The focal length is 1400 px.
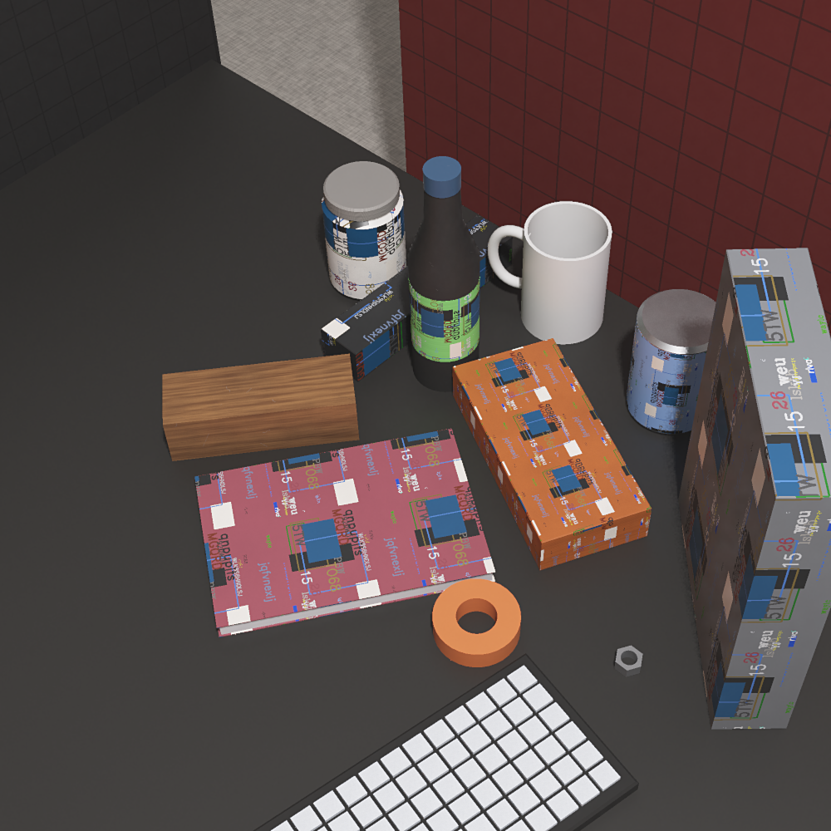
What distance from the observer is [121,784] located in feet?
3.334

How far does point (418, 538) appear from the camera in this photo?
113.0 cm

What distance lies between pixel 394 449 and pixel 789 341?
1.318ft

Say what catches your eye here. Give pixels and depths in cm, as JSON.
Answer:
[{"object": "mug", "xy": [555, 282], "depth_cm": 122.3}, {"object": "block", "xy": [259, 407], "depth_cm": 117.8}]

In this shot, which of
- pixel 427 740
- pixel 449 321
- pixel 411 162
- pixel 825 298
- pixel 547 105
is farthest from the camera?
pixel 411 162

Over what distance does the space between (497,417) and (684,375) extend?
0.158 metres

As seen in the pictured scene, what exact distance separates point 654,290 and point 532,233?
578 mm

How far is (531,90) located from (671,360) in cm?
69.9

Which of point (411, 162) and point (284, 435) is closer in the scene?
point (284, 435)

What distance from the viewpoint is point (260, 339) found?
1.296 m

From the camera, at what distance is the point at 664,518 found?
1.153 metres

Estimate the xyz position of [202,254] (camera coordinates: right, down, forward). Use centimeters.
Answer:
(-20.9, -15.7, 137.2)

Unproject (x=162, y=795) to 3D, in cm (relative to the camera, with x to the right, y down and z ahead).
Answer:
(-18.2, 27.4, 100.9)

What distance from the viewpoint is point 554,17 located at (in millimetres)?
1628

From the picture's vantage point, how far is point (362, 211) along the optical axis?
48.71 inches

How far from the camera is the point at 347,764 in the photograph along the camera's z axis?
1.021 m

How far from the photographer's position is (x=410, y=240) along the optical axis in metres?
1.376

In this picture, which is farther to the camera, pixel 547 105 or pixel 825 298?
pixel 547 105
